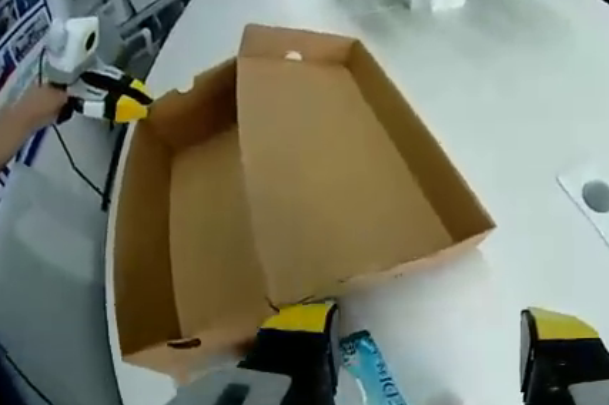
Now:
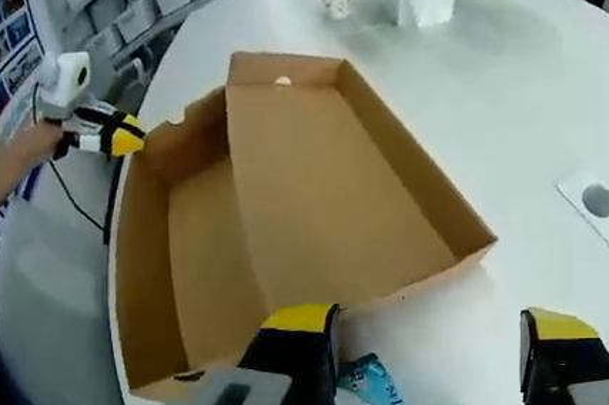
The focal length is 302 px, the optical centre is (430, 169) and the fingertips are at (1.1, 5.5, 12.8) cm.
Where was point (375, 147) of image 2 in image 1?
[382, 128]
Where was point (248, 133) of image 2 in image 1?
[257, 106]
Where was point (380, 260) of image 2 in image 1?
[379, 236]
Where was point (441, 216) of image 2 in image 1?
[443, 199]
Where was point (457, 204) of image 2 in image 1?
[459, 189]
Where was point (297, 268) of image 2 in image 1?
[299, 240]
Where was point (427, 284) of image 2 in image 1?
[422, 263]
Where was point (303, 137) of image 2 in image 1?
[311, 111]
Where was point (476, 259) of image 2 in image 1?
[474, 243]
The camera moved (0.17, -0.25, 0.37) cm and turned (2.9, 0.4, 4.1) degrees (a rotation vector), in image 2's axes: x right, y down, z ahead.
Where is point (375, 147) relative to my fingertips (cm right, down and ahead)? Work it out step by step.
Match in image 1: (382, 128)
Lens distortion: small
With the camera's turn undone = (382, 128) rotated by (-2.9, -0.4, -4.1) degrees = (378, 147)
Parallax in x = 378 - 375 = 3 px, too small to triangulate
Depth: about 31.8 cm
Right of the camera = (x - centre x) * depth / focal length = (375 - 430) * 31.8 / 302 = -5.8 cm
Down from the camera = (y - centre y) * depth / focal length = (147 - 169) * 31.8 / 302 = -2.3 cm
Offset = (right, down, depth) - fingertips = (-5.8, -2.3, 31.8) - (1.1, 5.5, 12.8) = (-6.9, -7.8, 19.0) cm
Would closing now pinch that exact spot? no
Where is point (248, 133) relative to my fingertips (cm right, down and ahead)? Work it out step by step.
Match in image 1: (257, 106)
Lens distortion: too large to triangulate
Depth: about 23.7 cm
Right of the camera: about -16.5 cm
Down from the camera: about -3.3 cm
Offset = (right, down, depth) - fingertips = (-16.5, -3.3, 23.7) - (1.1, 5.5, 12.8) = (-17.6, -8.8, 10.9) cm
Would closing now pinch that exact spot? no
